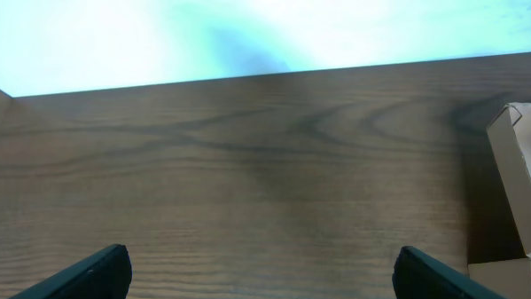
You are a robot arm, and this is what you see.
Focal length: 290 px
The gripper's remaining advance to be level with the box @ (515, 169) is 16 cm.
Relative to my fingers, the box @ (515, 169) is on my right.
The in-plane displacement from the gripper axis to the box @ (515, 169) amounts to 24 cm to the right and 5 cm down.
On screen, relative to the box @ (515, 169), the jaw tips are lower.
